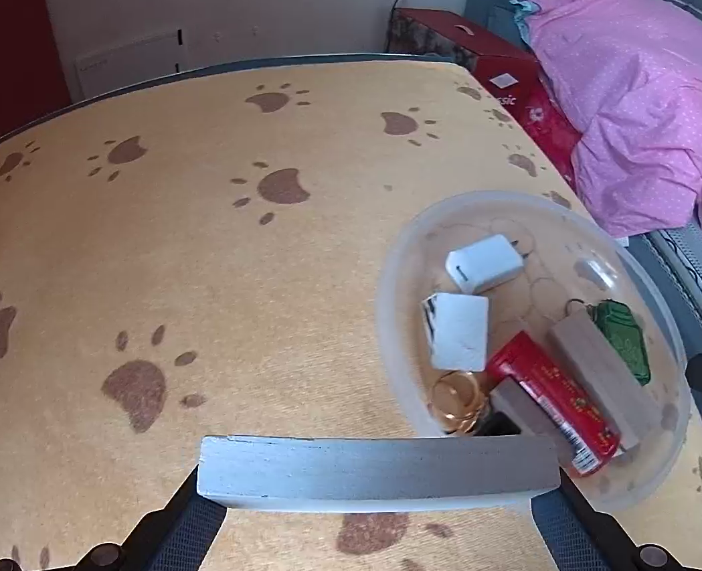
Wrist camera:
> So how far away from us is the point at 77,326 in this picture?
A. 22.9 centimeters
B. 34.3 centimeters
A.
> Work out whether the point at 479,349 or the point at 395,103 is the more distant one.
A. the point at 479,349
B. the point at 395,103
B.
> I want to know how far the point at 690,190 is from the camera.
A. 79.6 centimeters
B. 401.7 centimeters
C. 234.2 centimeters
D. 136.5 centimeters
A.
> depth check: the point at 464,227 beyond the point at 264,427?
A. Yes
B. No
A.
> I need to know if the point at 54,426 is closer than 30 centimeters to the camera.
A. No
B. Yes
B.
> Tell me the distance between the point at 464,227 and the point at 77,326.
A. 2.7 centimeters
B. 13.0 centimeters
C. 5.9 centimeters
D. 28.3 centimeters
D.
